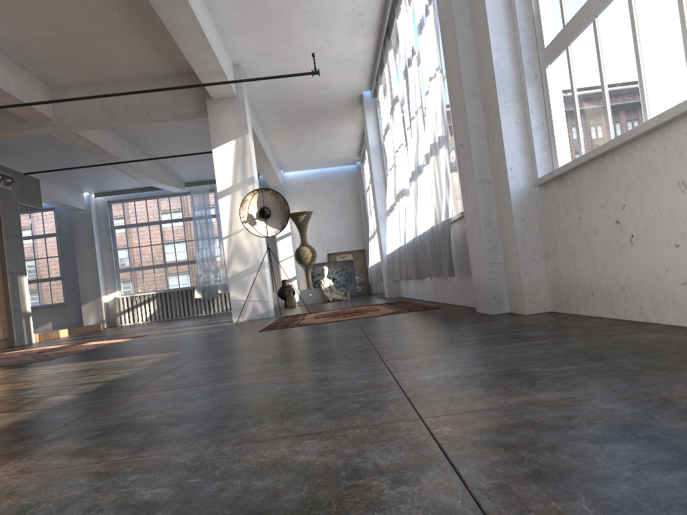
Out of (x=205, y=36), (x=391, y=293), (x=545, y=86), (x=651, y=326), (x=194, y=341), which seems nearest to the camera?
(x=651, y=326)

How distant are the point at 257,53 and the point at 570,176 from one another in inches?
268

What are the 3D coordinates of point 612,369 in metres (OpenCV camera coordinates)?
(0.71, 0.29, 1.73)

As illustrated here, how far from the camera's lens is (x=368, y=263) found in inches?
706

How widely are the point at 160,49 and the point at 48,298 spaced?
1198cm

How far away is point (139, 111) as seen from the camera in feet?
30.5

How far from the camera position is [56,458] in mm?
1495

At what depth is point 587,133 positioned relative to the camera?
3.35m

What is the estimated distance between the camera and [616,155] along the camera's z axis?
2828mm

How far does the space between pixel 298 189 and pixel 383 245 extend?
24.5 feet

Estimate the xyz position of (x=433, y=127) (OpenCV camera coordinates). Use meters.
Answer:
(0.62, -1.37, 5.71)

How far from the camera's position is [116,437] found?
1657 mm

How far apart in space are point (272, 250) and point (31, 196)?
7.26 m

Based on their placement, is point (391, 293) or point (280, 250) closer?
point (391, 293)

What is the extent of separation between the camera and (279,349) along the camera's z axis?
3663 millimetres

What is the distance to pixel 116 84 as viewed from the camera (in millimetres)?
9298

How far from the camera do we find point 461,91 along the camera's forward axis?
4379 mm

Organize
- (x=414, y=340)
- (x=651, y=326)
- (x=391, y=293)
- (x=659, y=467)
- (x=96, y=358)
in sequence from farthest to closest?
(x=391, y=293) > (x=96, y=358) > (x=414, y=340) > (x=651, y=326) > (x=659, y=467)

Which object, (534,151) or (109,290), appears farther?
(109,290)

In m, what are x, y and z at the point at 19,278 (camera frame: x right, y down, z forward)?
(-6.54, 0.15, 11.13)

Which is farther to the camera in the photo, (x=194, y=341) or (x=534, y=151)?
(x=194, y=341)

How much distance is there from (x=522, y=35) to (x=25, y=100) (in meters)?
7.42

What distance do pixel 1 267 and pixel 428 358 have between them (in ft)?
35.3
